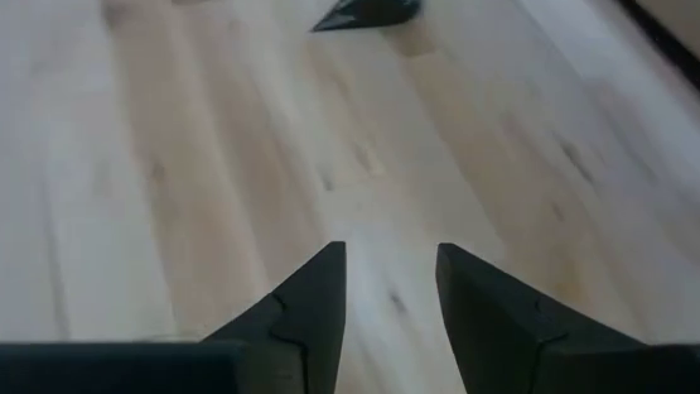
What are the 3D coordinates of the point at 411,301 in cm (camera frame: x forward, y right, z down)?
(21.5, 3.2, 5.4)

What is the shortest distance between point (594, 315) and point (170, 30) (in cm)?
31.2

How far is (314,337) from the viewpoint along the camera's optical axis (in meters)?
0.064

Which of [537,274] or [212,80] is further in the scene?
[212,80]

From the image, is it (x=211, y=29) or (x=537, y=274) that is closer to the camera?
(x=537, y=274)

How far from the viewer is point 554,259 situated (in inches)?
9.41

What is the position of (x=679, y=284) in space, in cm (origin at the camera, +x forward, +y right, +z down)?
(24.5, 20.0, 5.3)

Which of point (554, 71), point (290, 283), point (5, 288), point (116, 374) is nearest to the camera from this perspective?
point (116, 374)

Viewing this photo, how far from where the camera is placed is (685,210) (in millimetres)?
270

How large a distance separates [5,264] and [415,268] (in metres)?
0.199

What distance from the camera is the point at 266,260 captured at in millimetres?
212

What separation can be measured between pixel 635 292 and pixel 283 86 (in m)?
0.247

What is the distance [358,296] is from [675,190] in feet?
0.772

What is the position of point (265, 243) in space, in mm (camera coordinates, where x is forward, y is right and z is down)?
(216, -44, 24)

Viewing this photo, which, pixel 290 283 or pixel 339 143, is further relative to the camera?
pixel 339 143

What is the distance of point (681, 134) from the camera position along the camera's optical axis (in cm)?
30.1

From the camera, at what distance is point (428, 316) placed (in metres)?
0.213

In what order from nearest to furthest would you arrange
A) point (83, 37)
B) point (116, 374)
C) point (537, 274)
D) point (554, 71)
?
point (116, 374) < point (537, 274) < point (83, 37) < point (554, 71)

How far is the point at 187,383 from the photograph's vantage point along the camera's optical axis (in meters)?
0.036

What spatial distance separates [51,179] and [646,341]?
333 mm

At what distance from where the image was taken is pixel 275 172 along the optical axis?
0.769ft

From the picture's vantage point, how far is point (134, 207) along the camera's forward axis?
21.3 centimetres

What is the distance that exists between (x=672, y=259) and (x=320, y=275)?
0.269 meters
